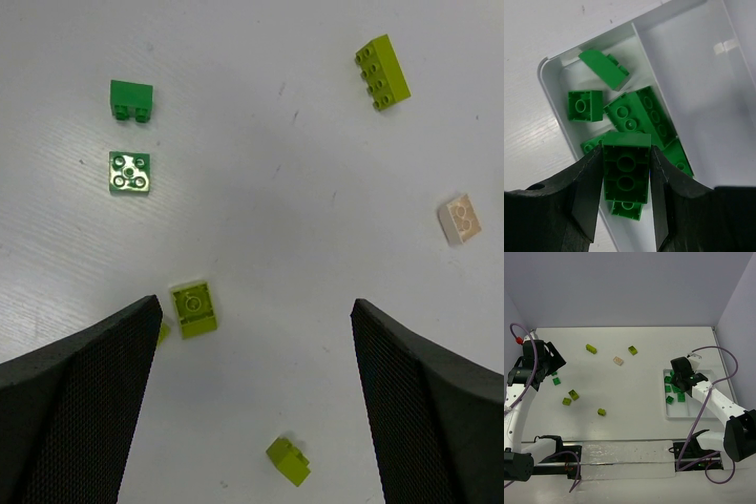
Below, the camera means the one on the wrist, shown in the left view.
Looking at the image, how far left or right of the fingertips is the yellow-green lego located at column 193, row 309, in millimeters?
Estimate: 61 mm to the left.
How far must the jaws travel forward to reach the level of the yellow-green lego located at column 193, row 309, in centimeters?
Around 10.7 cm forward.
